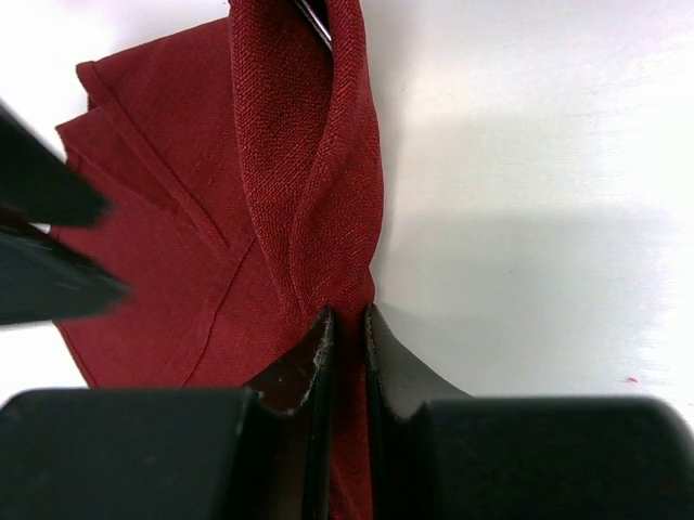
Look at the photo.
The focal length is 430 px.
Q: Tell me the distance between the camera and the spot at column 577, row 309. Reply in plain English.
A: The spot at column 577, row 309 sits about 4.7 inches away.
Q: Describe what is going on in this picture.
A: A black gripper at the bottom of the view is pinching a raised fold of a dark red item with visible seams. Another dark, blurry object with two pointed parts reaches in from the left, and a thin shiny piece shows near the top of the fold.
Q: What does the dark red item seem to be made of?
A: Woven fabric
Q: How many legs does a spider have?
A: A spider has eight legs.
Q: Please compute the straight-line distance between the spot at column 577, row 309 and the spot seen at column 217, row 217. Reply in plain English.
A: It's about 6.1 inches.
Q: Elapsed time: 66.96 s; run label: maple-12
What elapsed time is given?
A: 66.96 s
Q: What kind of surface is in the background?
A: It is a plain, smooth white surface.
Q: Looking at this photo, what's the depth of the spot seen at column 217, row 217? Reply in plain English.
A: Close to 7.9 inches.
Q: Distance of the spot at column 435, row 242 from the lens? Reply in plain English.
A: About 5.6 inches from the camera.
